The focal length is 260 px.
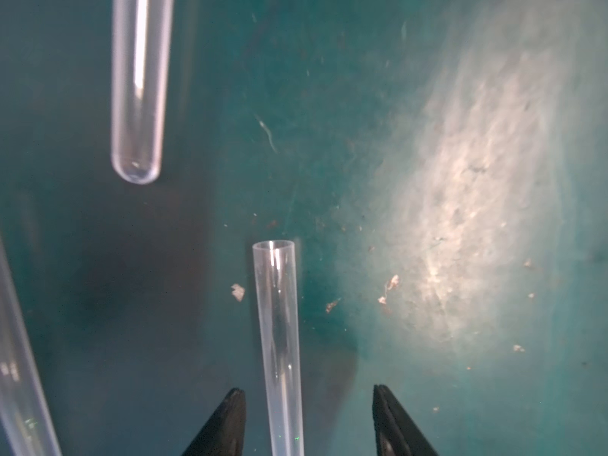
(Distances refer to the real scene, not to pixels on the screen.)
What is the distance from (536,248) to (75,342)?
198 mm

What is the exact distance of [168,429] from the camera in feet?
0.397

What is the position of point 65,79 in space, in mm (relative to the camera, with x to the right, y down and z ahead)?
(-86, -50, 97)

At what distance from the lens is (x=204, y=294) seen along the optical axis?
0.107 meters

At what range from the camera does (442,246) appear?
9.5cm

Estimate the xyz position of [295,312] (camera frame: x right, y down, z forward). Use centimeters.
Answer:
(-0.3, 3.3, 10.4)

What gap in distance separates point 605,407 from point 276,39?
18.7 centimetres

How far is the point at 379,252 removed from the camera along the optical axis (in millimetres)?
97

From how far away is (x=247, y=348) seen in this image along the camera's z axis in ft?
0.359

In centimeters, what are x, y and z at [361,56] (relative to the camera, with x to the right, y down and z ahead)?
(1.9, -5.2, 8.7)

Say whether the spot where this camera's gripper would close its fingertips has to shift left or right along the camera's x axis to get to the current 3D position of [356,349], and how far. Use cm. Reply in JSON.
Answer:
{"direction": "right", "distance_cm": 2.1}

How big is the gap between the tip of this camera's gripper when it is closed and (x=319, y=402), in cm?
2.6

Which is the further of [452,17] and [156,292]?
[156,292]

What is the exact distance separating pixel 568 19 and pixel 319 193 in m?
0.089

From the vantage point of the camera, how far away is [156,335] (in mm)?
112

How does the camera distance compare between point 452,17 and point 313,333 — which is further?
point 313,333

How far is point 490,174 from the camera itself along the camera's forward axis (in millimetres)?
89

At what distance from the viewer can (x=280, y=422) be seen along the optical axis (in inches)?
4.39

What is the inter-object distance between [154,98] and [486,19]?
0.366 ft

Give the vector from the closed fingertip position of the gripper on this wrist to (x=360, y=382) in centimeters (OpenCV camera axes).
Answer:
(2.3, 0.6, 1.6)

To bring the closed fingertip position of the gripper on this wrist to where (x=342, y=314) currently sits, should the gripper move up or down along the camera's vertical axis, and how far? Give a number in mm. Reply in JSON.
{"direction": "up", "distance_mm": 24}

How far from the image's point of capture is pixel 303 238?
0.325 ft

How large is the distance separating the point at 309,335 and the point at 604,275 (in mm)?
113

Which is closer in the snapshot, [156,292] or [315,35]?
[315,35]

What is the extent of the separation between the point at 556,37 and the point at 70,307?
204 mm
